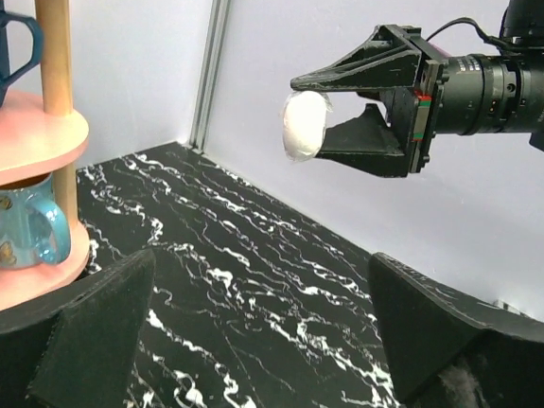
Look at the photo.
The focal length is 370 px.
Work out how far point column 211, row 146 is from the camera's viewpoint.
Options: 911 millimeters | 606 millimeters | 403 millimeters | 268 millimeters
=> 911 millimeters
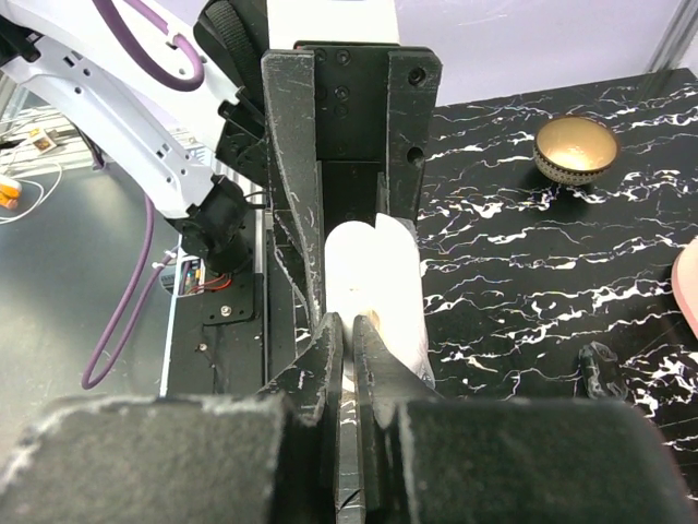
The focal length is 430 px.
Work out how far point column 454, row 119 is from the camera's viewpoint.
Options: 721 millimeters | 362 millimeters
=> 721 millimeters
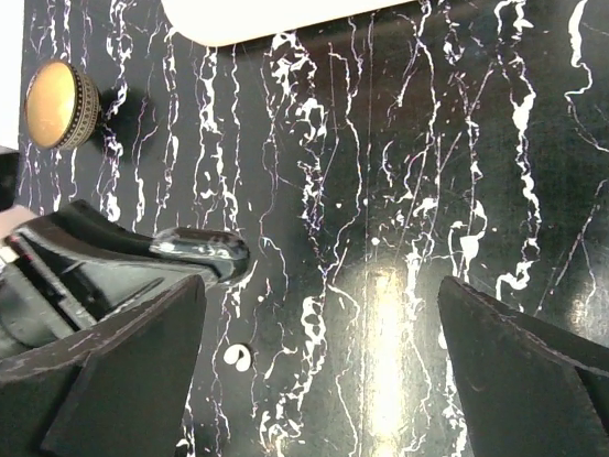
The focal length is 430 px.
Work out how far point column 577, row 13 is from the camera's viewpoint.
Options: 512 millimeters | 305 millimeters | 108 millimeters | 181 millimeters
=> 305 millimeters
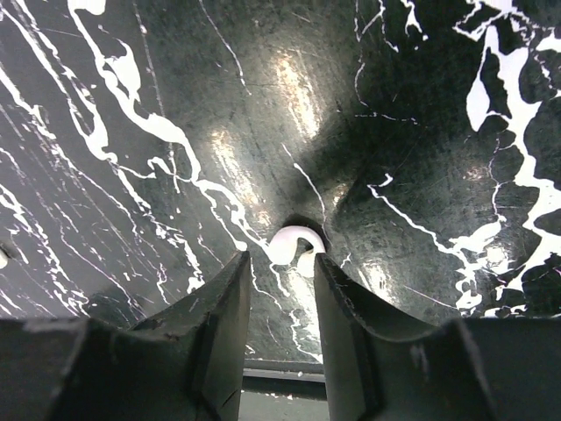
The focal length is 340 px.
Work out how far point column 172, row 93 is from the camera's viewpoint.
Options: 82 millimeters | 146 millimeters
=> 146 millimeters
